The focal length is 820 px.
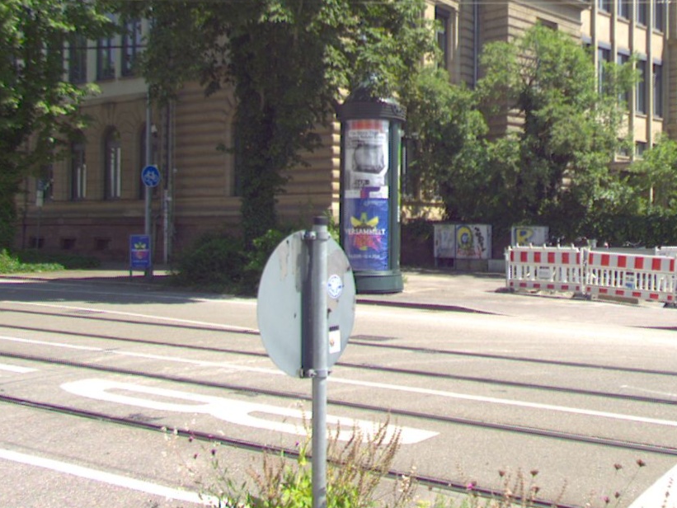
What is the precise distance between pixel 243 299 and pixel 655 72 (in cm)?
3134

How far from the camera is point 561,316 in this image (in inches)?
609

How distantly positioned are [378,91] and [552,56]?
9.25m

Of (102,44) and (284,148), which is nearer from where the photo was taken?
(284,148)

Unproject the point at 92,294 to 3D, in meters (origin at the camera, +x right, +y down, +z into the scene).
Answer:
(-6.12, 0.98, 21.60)

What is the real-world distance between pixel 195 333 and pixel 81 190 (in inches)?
986

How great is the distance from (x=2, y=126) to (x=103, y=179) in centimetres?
798

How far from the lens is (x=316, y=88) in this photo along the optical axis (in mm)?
21802

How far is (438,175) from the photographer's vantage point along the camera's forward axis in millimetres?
27519

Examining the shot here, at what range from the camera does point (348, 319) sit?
14.8 meters

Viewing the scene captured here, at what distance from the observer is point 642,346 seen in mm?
10951

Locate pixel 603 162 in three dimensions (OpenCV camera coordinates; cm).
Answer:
(812, -271, 2443)

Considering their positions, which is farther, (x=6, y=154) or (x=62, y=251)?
(x=62, y=251)

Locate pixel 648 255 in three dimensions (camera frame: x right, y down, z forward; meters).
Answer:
(7.73, 0.04, 19.86)

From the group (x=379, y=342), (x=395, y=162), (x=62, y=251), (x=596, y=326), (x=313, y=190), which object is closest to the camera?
(x=379, y=342)

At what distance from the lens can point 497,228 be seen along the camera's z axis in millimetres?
26433

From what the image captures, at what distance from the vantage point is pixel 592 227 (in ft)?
80.0

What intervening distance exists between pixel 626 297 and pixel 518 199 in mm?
9682

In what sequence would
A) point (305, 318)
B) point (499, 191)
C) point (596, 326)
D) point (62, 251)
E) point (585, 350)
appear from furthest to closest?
1. point (62, 251)
2. point (499, 191)
3. point (305, 318)
4. point (596, 326)
5. point (585, 350)

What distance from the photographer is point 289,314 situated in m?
15.9

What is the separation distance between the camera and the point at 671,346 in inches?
432

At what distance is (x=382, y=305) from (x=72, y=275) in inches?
592

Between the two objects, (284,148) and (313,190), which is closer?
(284,148)
